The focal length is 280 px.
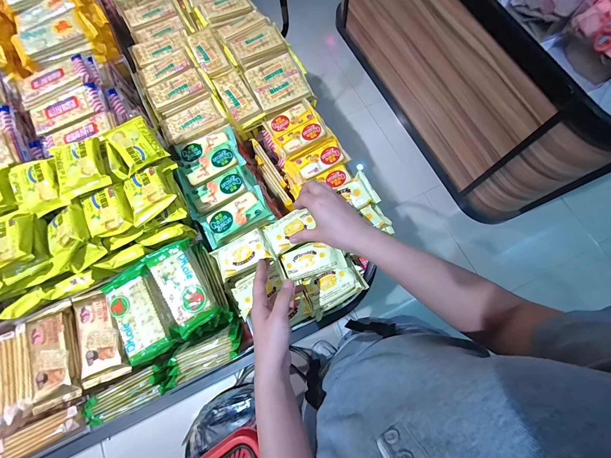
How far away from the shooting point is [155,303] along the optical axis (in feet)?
1.328

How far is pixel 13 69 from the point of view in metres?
0.497

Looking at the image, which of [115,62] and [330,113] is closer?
[115,62]

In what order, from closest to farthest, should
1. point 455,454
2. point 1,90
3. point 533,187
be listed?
point 455,454 → point 1,90 → point 533,187

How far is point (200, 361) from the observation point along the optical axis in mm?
477

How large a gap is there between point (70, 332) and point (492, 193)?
5.025 ft

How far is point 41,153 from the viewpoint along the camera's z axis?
0.448 meters

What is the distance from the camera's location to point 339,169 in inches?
21.01

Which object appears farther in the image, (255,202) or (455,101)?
(455,101)

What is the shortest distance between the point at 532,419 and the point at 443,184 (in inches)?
60.88

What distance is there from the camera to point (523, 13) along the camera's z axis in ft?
2.837

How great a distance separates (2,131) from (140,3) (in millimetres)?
441

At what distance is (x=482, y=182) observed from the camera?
4.246ft

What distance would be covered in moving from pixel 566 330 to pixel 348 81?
180.3 centimetres

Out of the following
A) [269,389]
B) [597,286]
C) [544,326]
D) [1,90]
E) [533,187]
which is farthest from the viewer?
[597,286]

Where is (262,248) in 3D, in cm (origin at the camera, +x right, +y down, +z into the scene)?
(-6.8, 3.0, 44.8)

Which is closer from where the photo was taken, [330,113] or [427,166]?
[427,166]

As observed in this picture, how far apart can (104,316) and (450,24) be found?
1.422 m

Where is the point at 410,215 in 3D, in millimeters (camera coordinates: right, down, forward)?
(554, -69, 1501)

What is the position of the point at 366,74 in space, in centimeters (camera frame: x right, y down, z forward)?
(38.5, -98.1, 179.1)

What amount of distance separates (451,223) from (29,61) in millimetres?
1593

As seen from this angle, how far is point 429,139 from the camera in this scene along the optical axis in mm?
1509

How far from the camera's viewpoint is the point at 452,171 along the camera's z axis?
1.437 m
